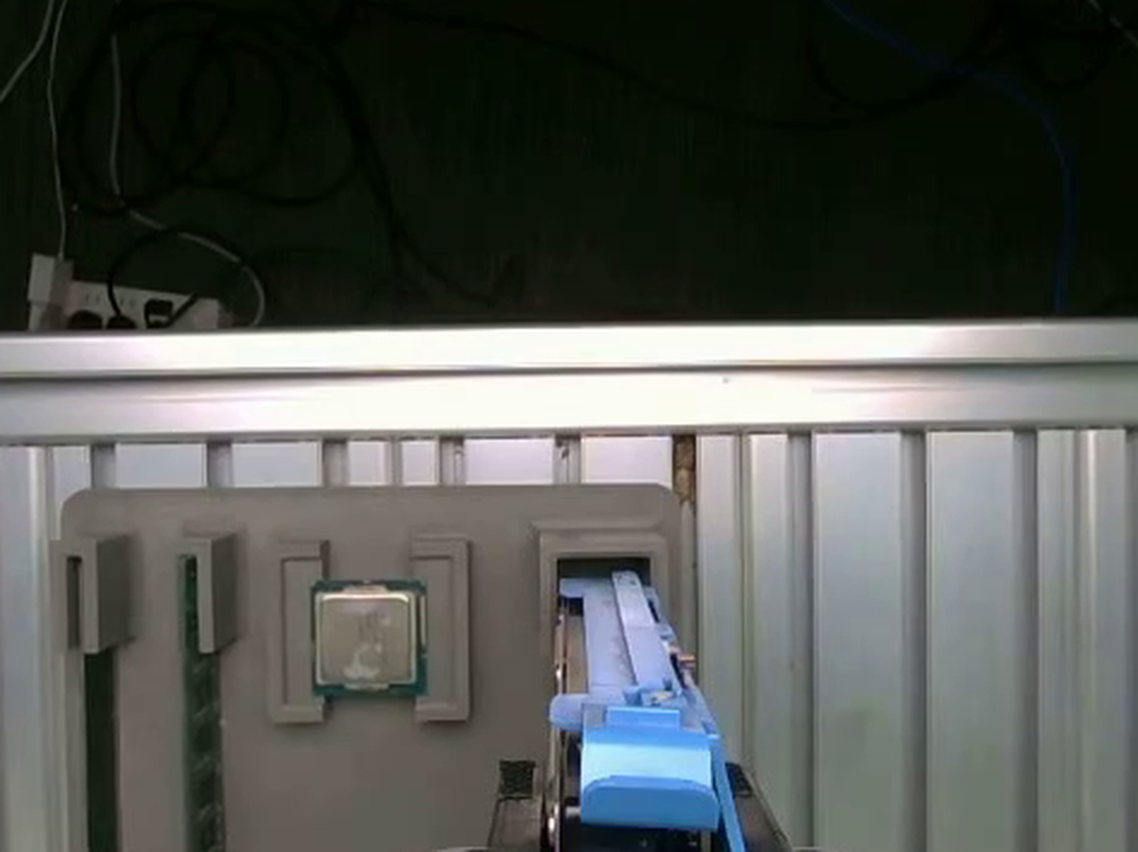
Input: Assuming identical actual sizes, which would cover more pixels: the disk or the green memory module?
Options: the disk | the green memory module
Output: the disk
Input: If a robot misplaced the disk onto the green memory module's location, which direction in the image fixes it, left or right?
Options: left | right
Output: right
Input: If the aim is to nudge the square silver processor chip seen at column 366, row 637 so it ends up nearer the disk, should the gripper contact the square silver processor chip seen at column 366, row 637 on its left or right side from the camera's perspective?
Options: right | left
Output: left
